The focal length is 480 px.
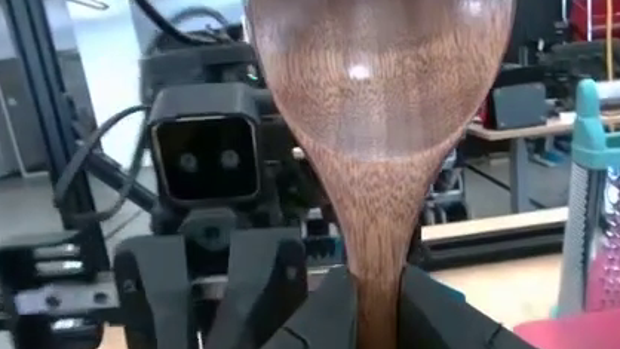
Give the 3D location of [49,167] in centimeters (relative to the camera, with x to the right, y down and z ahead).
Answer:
(-32.1, -0.8, 59.7)

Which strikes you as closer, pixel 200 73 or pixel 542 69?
pixel 200 73

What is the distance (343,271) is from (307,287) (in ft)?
0.349

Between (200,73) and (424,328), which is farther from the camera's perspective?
(200,73)

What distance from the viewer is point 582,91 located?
1.305 feet

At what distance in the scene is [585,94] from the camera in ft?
1.290

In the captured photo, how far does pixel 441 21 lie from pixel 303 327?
2.62 inches

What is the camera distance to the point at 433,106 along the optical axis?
0.313 ft

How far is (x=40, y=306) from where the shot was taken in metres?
0.206

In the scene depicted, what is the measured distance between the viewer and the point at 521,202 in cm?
244.8

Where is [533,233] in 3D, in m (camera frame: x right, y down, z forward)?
(0.315, 0.084, 0.655)

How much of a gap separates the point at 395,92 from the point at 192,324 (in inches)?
4.56

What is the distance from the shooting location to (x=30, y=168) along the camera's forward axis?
14.669 feet

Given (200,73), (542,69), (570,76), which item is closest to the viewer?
(200,73)

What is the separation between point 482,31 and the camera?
9.6 centimetres

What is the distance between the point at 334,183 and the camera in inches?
3.77

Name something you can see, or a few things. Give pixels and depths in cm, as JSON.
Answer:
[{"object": "wooden spoon", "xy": [378, 69], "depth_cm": 9.8}]

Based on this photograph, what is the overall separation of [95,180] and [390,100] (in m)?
0.613
